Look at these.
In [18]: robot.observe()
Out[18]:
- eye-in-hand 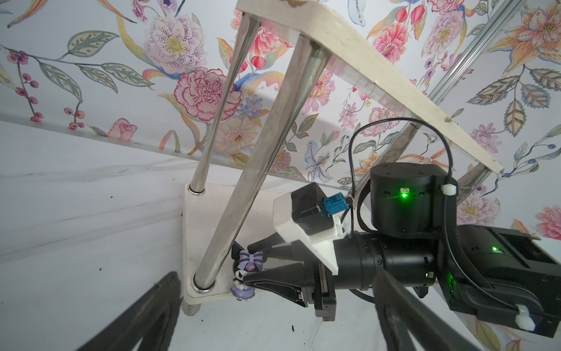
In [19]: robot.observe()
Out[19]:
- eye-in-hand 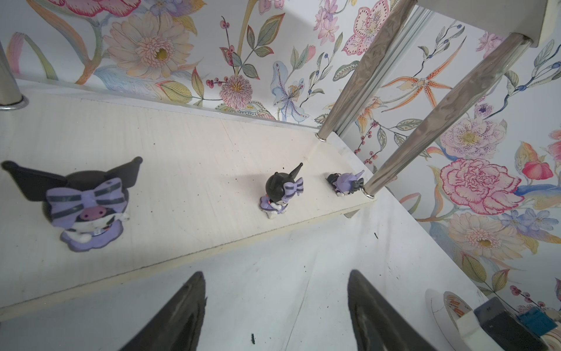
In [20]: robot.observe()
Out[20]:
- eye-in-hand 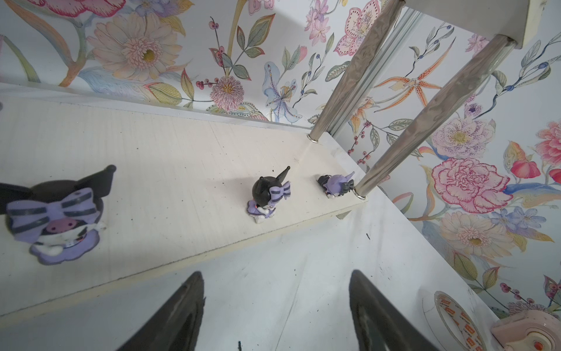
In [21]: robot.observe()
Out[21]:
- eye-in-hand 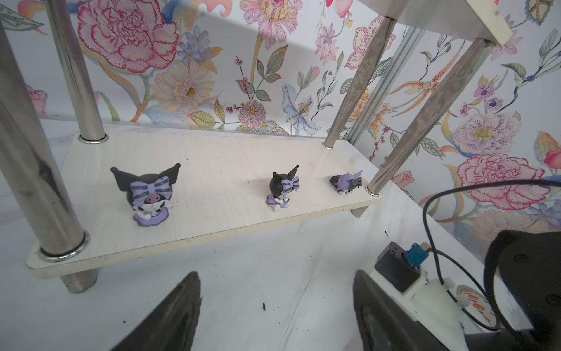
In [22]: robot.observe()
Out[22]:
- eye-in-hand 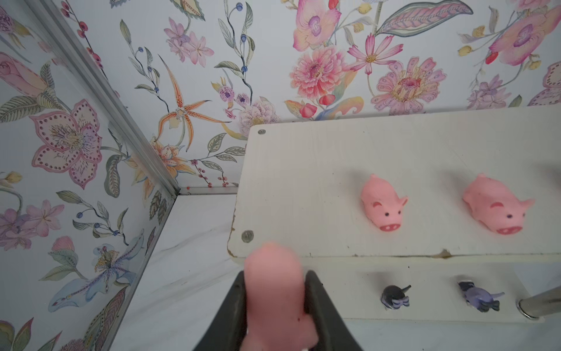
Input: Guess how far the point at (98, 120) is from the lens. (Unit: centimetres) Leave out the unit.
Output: 47.5
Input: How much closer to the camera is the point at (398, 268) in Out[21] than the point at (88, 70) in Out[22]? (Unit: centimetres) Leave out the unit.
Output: 23.8
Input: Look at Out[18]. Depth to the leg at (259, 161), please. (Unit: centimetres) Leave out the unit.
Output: 16.0
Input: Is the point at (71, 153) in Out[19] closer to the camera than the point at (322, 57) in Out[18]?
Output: No.
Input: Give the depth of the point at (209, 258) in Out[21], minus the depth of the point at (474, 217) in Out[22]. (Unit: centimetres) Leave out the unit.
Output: 8.6
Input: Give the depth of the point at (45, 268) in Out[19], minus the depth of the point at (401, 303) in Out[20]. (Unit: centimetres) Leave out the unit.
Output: -21.5
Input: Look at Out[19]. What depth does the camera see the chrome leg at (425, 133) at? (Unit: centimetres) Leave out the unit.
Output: 31.0
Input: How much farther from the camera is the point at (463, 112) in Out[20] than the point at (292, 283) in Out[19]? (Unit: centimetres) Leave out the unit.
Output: 27.2
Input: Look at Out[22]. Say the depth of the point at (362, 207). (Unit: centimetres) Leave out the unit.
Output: 20.2
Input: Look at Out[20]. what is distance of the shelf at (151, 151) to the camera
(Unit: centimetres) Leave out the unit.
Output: 22.3
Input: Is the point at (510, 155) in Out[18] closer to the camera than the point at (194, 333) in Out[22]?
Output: No.
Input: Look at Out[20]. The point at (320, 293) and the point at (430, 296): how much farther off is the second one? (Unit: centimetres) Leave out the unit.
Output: 8.8
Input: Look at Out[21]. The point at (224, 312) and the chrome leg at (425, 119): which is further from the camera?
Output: chrome leg at (425, 119)
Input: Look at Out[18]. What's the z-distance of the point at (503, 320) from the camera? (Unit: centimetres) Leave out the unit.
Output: 16.5
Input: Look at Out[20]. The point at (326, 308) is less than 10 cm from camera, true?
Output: No.
